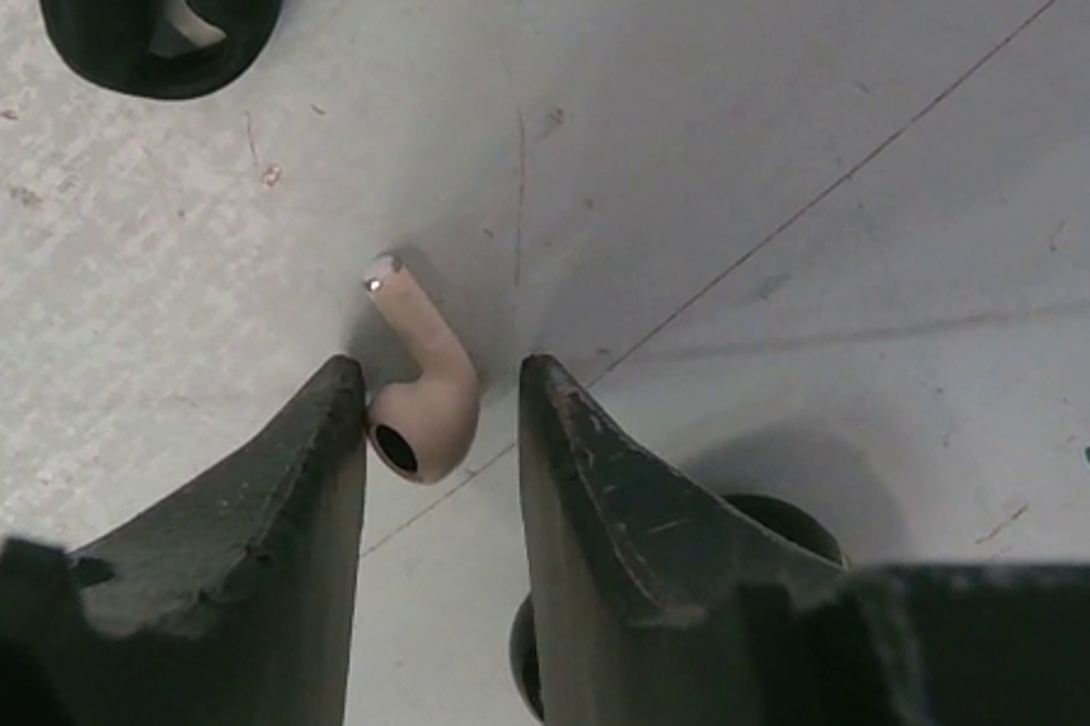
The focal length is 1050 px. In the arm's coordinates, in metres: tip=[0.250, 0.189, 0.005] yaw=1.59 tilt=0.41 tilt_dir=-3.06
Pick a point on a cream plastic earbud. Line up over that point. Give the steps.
Cream plastic earbud: at (423, 411)
Going straight down, the gripper lands at: (438, 379)
Error right in the image ≈ -0.002 m
Error up in the image ≈ -0.002 m
Image right, in the arm's axes = (cos(yaw), sin(yaw)) = (cos(1.59), sin(1.59)) = (-0.019, 1.000)
Image up, in the arm's axes = (-sin(yaw), cos(yaw)) = (-1.000, -0.019)
Move = error right * image right + error up * image up = -0.002 * (-0.019, 1.000) + (-0.002) * (-1.000, -0.019) = (0.002, -0.002) m
Goal = tip + move = (0.250, 0.189) + (0.002, -0.002) = (0.252, 0.187) m
Length of the move = sqrt(0.002^2 + (-0.002)^2) = 0.003 m
Lined up before the move (within 0.02 m)? 0.003 < 0.02, so yes
